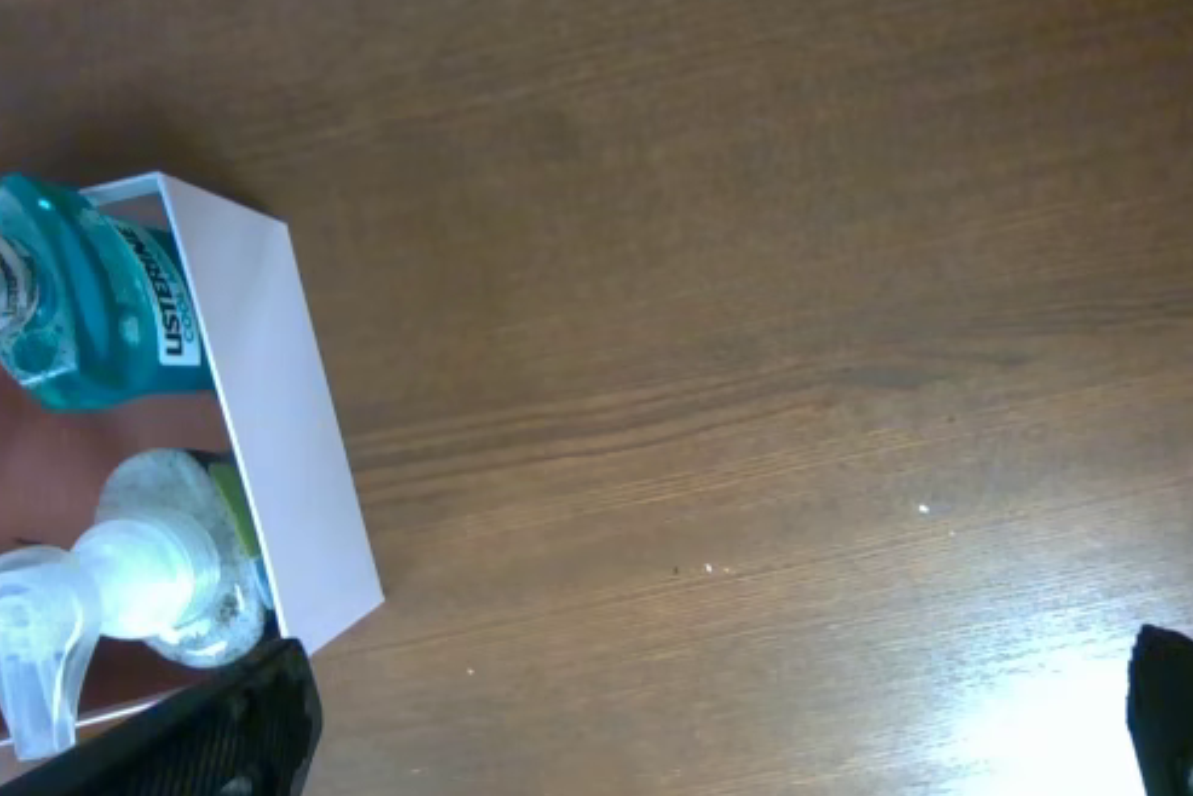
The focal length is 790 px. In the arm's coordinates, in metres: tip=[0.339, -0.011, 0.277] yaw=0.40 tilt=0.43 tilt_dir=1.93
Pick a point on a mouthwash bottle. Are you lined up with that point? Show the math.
Mouthwash bottle: at (56, 279)
Where the gripper would land: (682, 470)
Error right in the picture ~ -0.197 m
Error up in the picture ~ 0.070 m
Picture right, in the arm's axes = (cos(yaw), sin(yaw)) = (cos(0.40), sin(0.40)) = (0.921, 0.389)
Picture up, in the arm's axes = (-sin(yaw), cos(yaw)) = (-0.389, 0.921)
Move = error right * picture right + error up * picture up = -0.197 * (0.921, 0.389) + 0.070 * (-0.389, 0.921) = (-0.209, -0.012) m
Goal = tip + move = (0.339, -0.011) + (-0.209, -0.012) = (0.130, -0.023) m
Length of the move = sqrt((-0.209)**2 + (-0.012)**2) = 0.209 m
Lined up (within 0.02 m)? 0.209 >= 0.02, so no
